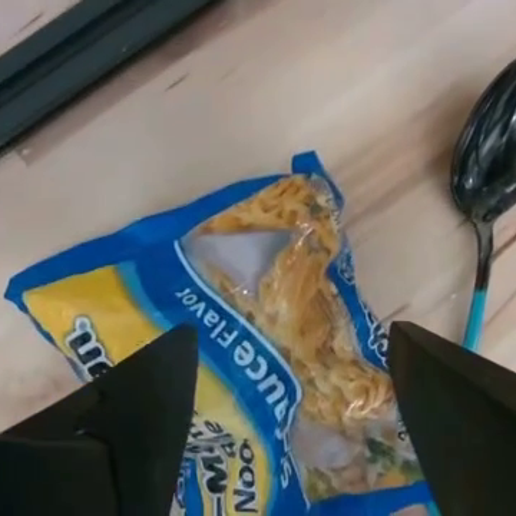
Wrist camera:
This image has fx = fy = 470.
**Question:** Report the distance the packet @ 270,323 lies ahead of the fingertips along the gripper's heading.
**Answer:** I'd say 2.5 cm.

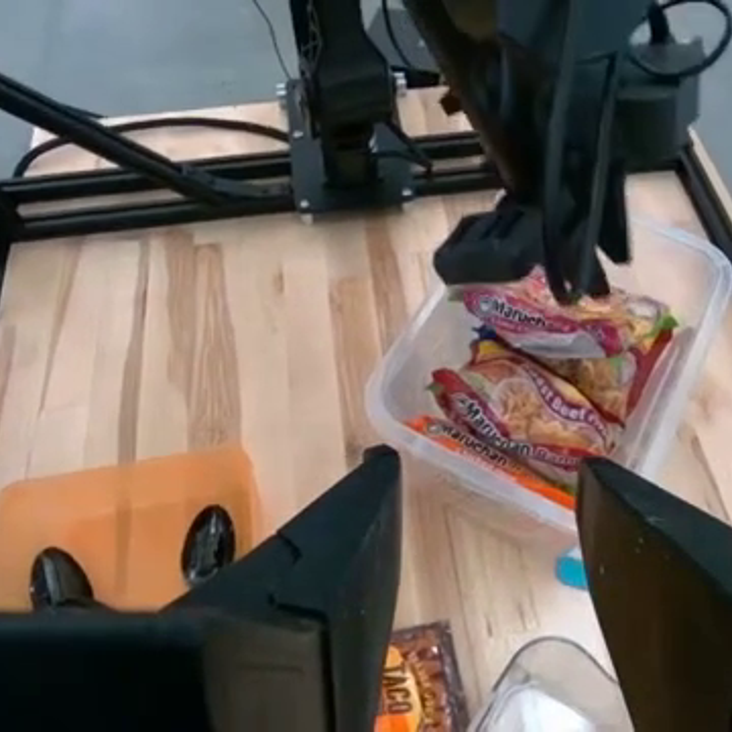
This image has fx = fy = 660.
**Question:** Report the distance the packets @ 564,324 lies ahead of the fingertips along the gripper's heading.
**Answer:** I'd say 37.6 cm.

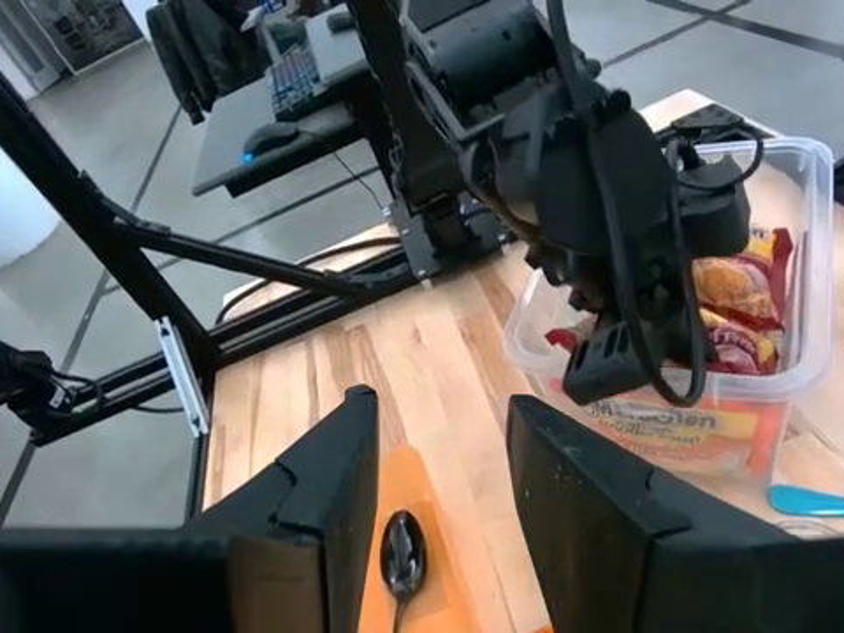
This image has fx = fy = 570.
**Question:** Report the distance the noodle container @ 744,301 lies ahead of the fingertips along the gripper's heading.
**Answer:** I'd say 31.1 cm.

